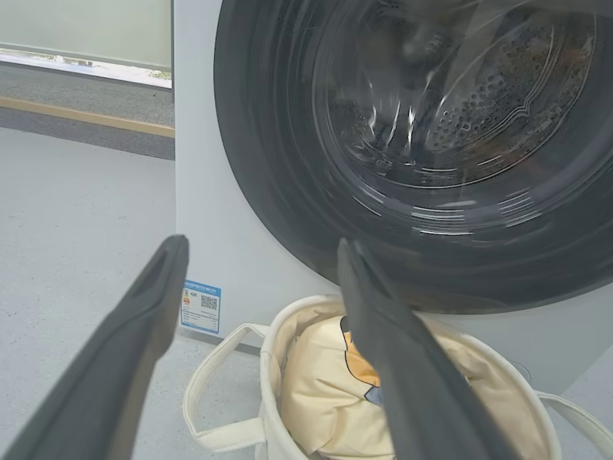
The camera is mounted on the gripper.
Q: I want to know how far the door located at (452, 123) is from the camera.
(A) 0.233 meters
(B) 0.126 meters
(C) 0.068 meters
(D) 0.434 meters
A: D
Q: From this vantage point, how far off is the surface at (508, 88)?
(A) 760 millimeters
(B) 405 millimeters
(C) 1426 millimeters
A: B
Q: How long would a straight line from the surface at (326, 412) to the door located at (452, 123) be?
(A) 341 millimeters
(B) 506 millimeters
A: A
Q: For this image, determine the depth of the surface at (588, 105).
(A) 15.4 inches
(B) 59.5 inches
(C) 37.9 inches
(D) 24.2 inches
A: A
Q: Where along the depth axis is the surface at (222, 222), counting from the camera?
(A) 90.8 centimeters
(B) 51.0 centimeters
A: B
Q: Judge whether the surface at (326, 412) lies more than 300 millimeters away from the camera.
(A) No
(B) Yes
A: B
